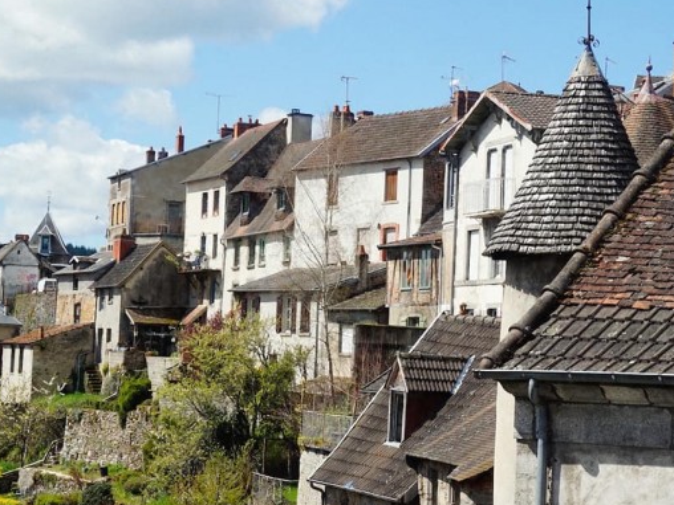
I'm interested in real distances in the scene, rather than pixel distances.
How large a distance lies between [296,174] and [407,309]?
14.0 metres

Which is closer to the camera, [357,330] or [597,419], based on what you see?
[597,419]

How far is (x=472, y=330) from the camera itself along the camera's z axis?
25803 mm

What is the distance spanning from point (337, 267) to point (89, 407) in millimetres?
12546

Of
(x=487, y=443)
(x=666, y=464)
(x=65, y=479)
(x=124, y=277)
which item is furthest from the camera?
(x=124, y=277)

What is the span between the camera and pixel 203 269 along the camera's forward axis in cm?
6840

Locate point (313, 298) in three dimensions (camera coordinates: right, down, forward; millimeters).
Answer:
(-833, 1665, 53245)

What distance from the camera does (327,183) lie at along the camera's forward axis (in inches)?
2321

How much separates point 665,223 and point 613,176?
173 cm

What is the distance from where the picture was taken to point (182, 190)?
3136 inches

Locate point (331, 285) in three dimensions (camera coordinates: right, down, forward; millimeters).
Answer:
(-213, 1178, 52767)

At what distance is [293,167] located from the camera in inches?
2421

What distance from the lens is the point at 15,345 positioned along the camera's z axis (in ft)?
229

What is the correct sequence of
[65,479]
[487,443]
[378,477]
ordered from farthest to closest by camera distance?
[65,479], [378,477], [487,443]

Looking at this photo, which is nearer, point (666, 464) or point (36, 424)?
point (666, 464)

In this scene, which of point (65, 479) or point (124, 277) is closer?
point (65, 479)

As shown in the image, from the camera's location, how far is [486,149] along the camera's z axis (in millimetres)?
44396

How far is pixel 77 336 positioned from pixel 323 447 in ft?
111

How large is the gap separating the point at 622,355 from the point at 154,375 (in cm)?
4951

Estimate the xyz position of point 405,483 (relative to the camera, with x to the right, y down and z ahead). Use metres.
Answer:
(1.07, 3.63, 23.41)

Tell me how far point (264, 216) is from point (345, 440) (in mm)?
38308

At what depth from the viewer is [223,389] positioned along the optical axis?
46.7 meters

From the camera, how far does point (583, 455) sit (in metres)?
11.1
